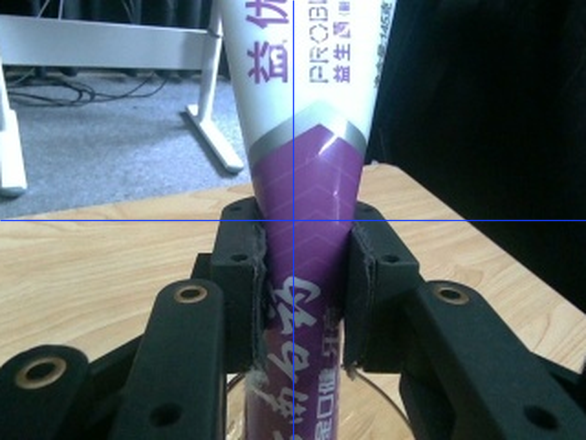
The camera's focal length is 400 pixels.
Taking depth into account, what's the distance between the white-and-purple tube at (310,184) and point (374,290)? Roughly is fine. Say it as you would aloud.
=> One inch
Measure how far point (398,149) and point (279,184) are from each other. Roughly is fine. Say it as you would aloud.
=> Sixty-two inches
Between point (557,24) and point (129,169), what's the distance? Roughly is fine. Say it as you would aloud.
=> Fifty-three inches
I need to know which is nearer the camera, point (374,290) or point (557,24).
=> Point (374,290)
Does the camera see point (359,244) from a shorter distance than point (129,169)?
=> Yes
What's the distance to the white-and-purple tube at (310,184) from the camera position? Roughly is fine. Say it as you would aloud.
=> Three inches
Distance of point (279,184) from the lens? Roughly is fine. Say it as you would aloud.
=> Three inches
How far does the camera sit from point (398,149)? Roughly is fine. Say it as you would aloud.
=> Sixty-two inches
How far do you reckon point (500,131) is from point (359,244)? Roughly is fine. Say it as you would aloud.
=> Fifty-two inches
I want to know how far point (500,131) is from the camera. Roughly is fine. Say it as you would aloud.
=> Forty-nine inches
